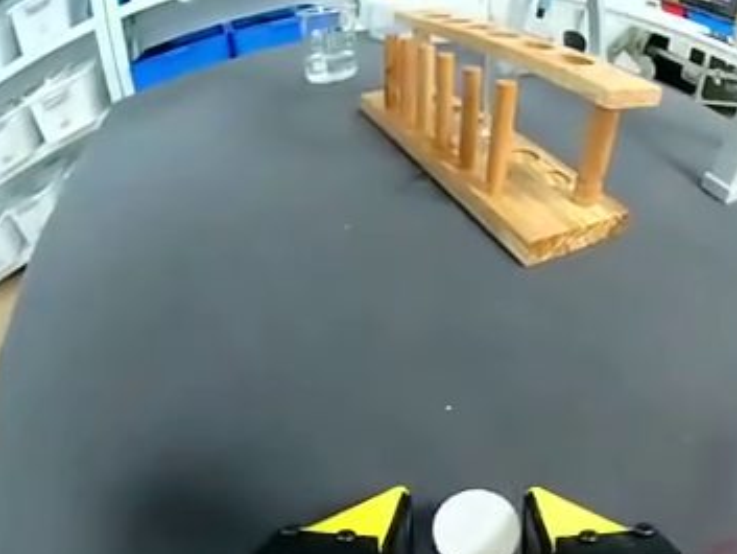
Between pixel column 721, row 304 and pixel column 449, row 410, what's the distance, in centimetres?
14.5
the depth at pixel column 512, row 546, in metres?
0.086
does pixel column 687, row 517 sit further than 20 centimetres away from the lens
nope
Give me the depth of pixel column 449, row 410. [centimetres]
14.6
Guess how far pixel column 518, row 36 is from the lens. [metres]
0.223
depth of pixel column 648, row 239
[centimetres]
20.4
